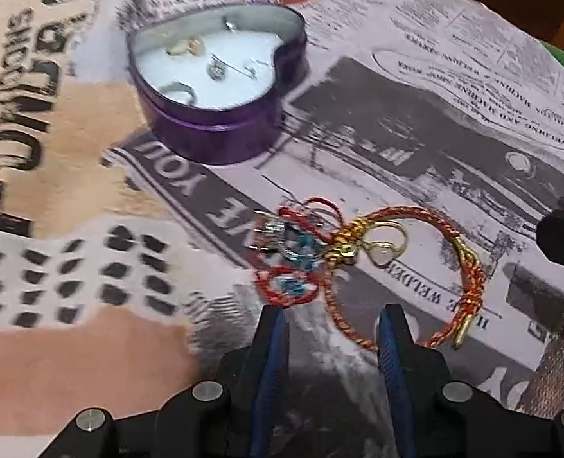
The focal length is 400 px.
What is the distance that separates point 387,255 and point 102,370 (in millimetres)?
108

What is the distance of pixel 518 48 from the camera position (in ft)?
0.772

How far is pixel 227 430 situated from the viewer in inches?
2.79

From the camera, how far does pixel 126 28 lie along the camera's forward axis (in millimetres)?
218

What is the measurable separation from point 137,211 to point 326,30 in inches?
6.80

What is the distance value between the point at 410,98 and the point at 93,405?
19.9 centimetres

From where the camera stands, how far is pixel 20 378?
97 mm

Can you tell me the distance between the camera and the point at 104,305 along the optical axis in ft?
0.391

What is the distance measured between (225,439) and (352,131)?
0.503ft

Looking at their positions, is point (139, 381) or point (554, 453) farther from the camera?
point (139, 381)

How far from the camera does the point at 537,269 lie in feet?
0.441

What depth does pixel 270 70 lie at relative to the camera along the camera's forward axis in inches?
6.97

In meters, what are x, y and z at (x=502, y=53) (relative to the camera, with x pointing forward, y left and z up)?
(0.226, -0.152, 0.124)

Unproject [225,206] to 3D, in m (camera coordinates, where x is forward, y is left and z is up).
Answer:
(0.168, 0.024, 0.010)

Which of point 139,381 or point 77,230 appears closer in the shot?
point 139,381

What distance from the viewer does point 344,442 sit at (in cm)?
10.5

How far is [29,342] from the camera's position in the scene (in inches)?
4.26

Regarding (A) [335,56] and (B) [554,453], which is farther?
(A) [335,56]

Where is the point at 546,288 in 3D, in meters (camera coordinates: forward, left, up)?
(0.129, -0.103, -0.024)

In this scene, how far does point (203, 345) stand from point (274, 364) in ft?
0.124

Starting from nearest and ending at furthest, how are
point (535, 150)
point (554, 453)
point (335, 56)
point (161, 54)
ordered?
1. point (554, 453)
2. point (535, 150)
3. point (161, 54)
4. point (335, 56)

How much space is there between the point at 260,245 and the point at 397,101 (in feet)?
0.357

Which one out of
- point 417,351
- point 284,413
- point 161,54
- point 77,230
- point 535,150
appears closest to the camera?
point 417,351
